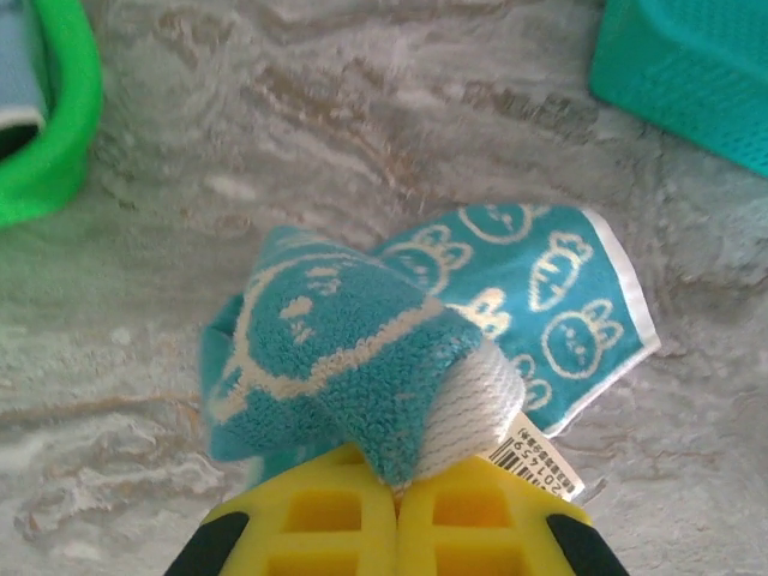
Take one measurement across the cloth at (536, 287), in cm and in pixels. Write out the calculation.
Actual size: about 16.6 cm
Edge pixels: (461, 209), (621, 375)
Size in the image = sqrt((621 - 461)^2 + (375 - 209)^2) = 231 px
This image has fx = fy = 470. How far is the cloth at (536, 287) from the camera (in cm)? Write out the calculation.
Distance = focal length * actual size / size in the image = 470 * 16.6 / 231 = 33.8 cm
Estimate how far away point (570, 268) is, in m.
0.323
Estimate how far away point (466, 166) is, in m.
0.355
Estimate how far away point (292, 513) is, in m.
0.067
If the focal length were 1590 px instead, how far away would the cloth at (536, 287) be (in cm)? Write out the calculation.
Distance = focal length * actual size / size in the image = 1590 * 16.6 / 231 = 114.3 cm
